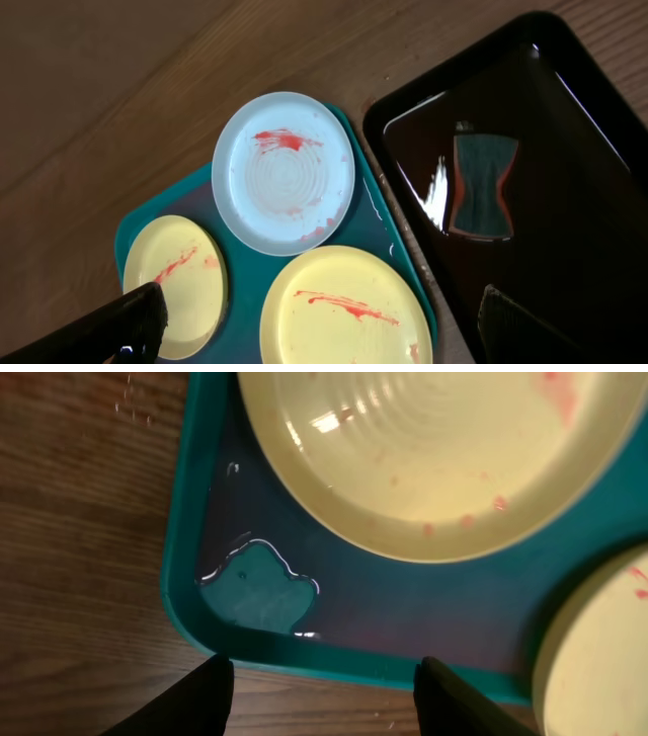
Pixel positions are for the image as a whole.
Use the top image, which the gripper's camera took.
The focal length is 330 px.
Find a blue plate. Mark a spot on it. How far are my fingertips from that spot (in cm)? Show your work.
Where the fingertips would meet: pixel (320, 301), depth ≈ 9.5 cm
Blue plate: pixel (287, 173), depth ≈ 39.0 cm
Forward = object depth - fingertip depth = 39.0 - 9.5 = 29.5 cm
Right of the fingertips ≈ -4.0 cm
Down from the fingertips ≈ -4.4 cm
Total distance = √(forward² + right² + down²) = √(29.5² + (-4.0)² + (-4.4)²) = 30.1 cm
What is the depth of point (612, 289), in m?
0.263
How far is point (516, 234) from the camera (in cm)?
29.4
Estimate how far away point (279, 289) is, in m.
0.372
